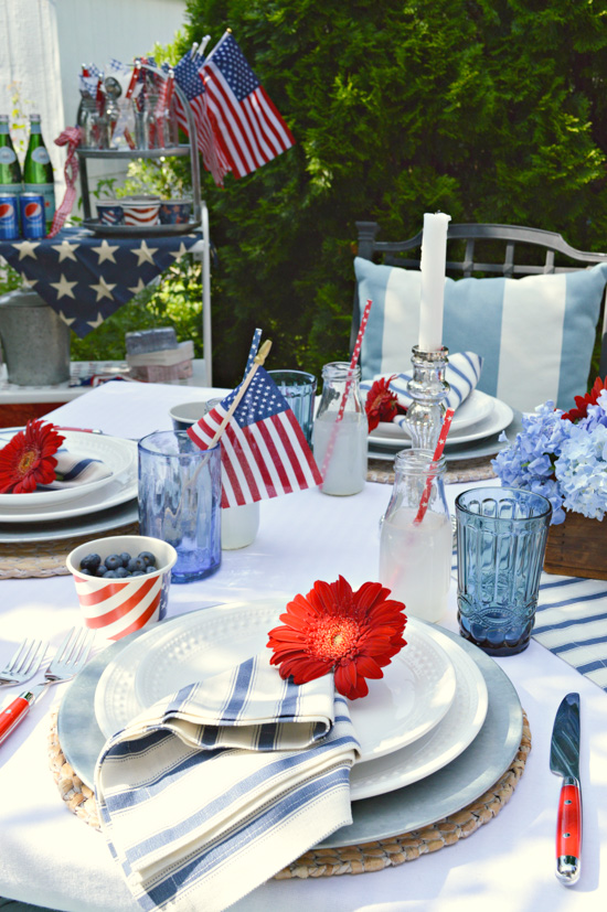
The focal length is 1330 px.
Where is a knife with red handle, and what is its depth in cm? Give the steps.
Pixel: (567, 789)
Endpoints: (567, 694), (567, 886)
Span in the image = 886 - 694 = 192 px
Physical span ≈ 13.1 cm
Distance from the camera = focal length · physical span / span in the image = 1330 · 13.1 / 192 = 90.7 cm
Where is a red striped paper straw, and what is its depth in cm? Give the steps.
Pixel: (347, 390)
Endpoints: (322, 476), (369, 298)
Span in the image = √((369 - 322)² + (476 - 298)²) = 184 px
Physical span ≈ 19.6 cm
Distance from the camera = focal length · physical span / span in the image = 1330 · 19.6 / 184 = 141.7 cm
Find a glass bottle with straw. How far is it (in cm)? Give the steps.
Pixel: (418, 533)
Endpoints: (416, 617), (449, 409)
Span in the image = √((449 - 416)² + (617 - 409)²) = 211 px
Physical span ≈ 18.1 cm
Distance from the camera = focal length · physical span / span in the image = 1330 · 18.1 / 211 = 114.1 cm
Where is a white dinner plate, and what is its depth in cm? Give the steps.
Pixel: (244, 639)
Endpoints: (118, 658), (453, 691)
Span in the image = √((453 - 118)² + (691 - 658)²) = 337 px
Physical span ≈ 25.2 cm
Distance from the camera = focal length · physical span / span in the image = 1330 · 25.2 / 337 = 99.5 cm
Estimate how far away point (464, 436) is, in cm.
159.9
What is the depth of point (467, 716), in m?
0.947
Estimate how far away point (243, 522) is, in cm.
131.4
